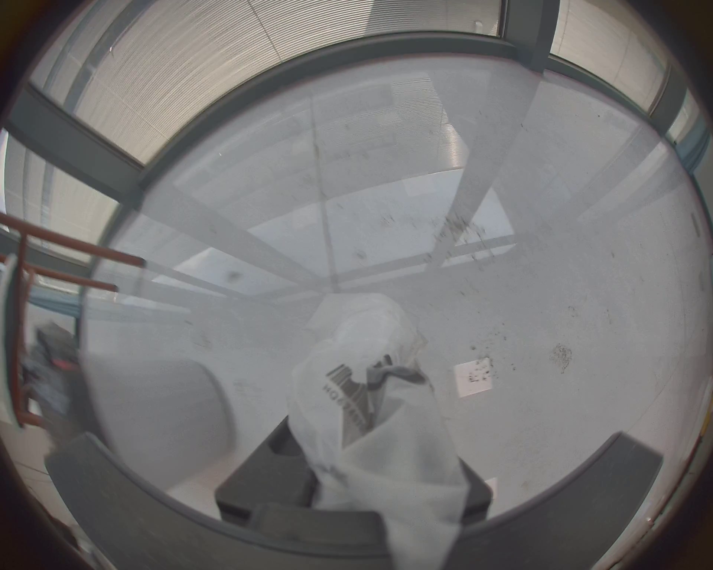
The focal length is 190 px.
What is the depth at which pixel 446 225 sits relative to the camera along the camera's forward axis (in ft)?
0.814

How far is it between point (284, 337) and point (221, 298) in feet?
0.512

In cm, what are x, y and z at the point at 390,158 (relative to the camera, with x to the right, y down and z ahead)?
(5.5, -21.4, 28.5)

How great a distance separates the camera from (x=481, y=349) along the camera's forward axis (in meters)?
0.209

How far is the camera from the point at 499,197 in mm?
234

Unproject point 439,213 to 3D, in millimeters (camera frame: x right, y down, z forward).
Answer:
(118, -104, 253)

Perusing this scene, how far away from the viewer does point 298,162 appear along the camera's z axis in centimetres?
32.3

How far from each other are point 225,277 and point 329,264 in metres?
0.209

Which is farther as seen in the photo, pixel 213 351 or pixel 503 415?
pixel 213 351

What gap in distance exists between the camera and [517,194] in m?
0.227

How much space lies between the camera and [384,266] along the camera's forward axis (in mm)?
256

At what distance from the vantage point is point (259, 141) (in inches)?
14.21

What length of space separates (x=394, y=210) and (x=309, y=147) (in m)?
0.230

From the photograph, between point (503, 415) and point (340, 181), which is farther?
point (340, 181)

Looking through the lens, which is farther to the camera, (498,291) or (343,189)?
(343,189)

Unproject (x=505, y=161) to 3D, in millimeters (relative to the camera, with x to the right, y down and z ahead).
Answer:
(248, -209, 236)

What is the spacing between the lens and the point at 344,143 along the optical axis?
1.010 ft

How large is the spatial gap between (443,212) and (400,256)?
0.092 metres

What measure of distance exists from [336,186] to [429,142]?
0.182m

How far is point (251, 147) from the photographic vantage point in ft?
1.194

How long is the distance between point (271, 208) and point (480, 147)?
15.10 inches
